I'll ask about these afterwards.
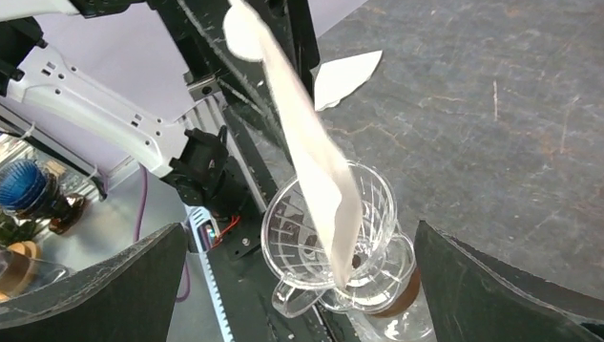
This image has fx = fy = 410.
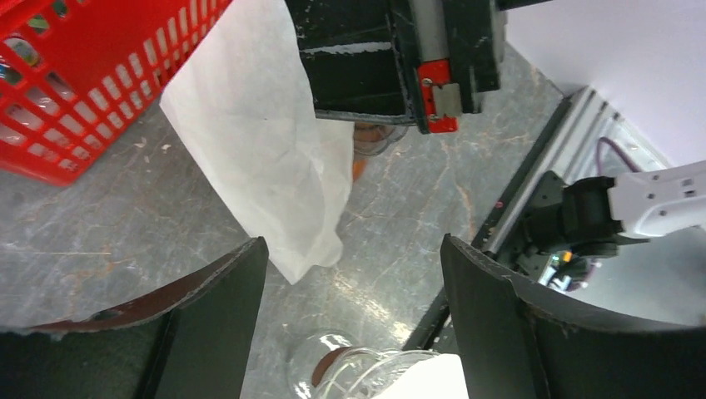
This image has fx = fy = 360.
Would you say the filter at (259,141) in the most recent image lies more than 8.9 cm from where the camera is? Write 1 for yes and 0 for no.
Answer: 1
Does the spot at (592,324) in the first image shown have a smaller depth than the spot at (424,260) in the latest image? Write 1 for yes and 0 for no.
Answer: 1
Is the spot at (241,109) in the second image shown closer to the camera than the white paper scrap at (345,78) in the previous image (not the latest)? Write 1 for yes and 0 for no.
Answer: 1
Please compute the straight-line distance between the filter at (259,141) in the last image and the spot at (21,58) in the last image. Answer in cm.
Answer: 17.0 cm
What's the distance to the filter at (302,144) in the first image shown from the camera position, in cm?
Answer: 14.7 cm
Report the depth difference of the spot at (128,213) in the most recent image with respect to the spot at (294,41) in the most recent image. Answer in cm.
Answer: 24.5 cm
